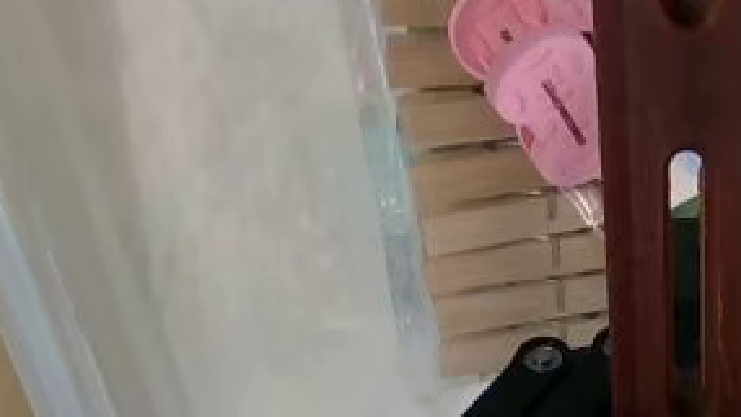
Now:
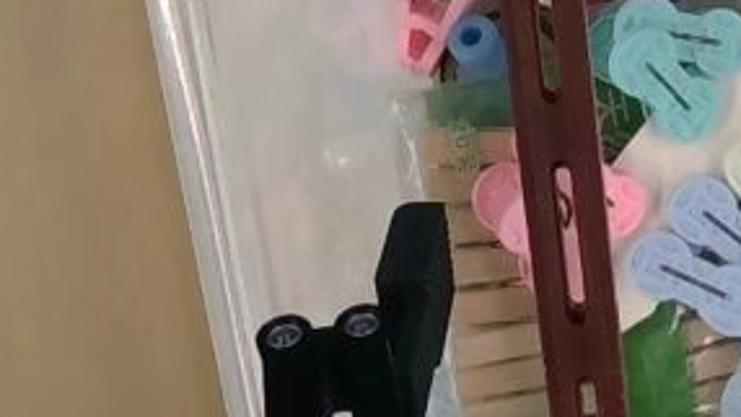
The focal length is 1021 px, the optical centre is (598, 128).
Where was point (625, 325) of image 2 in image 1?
[670, 202]
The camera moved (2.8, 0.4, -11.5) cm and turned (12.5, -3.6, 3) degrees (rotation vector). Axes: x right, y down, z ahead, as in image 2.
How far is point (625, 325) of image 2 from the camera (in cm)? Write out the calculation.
In image 1: (670, 202)
Lens distortion: small
With the camera's turn undone = (670, 202) rotated by (-12.5, 3.6, -3) degrees = (749, 429)
Parallax in x = 749 - 625 = 124 px
Pixels from centre = 749 - 598 = 151 px
Depth = (focal length · move right - pixels from centre · move ahead) / parallax = (1021 · 2.8 - 151 · (-11.5)) / 124 = (2858.8 - (-1736.5)) / 124 = 4595.3 / 124 = 37.1 cm
